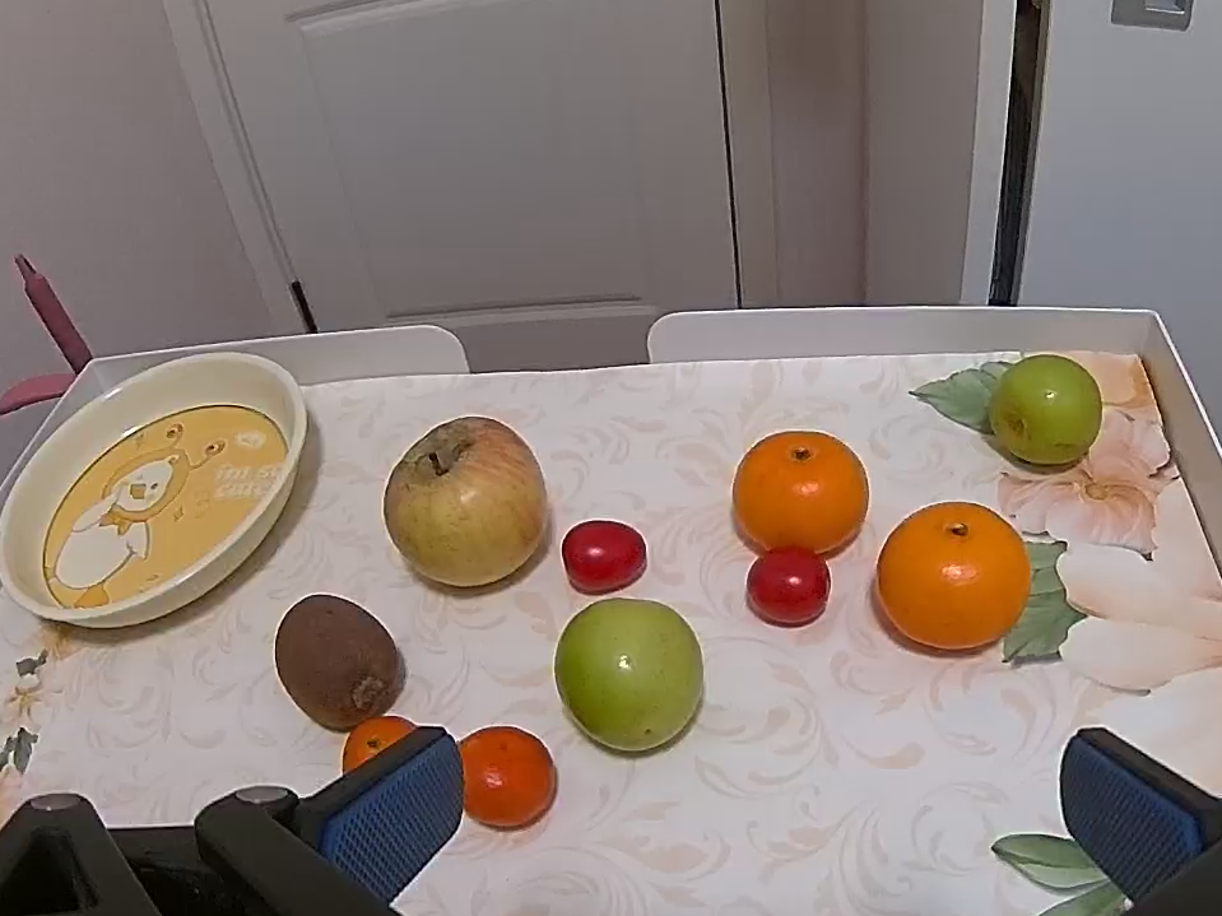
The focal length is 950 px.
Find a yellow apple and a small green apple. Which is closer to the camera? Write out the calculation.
Yellow apple: pixel (465, 520), depth ~ 37.6 cm
Small green apple: pixel (1045, 408), depth ~ 42.3 cm
Depths: 37.6 < 42.3
Closer: yellow apple
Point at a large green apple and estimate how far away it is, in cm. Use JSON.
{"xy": [627, 673], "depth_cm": 32.9}
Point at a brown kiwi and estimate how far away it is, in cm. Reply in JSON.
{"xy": [338, 660], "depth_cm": 35.2}
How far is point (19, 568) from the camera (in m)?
0.402
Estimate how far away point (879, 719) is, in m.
0.360
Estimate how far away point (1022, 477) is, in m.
0.449
